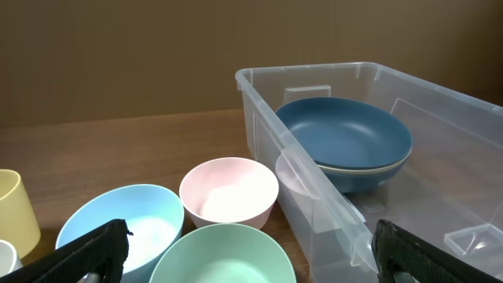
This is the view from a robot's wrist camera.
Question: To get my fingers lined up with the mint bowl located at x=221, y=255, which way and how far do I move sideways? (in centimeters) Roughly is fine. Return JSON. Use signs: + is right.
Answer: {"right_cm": -3}

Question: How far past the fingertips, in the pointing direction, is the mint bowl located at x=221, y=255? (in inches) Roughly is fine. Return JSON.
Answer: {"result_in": 4}

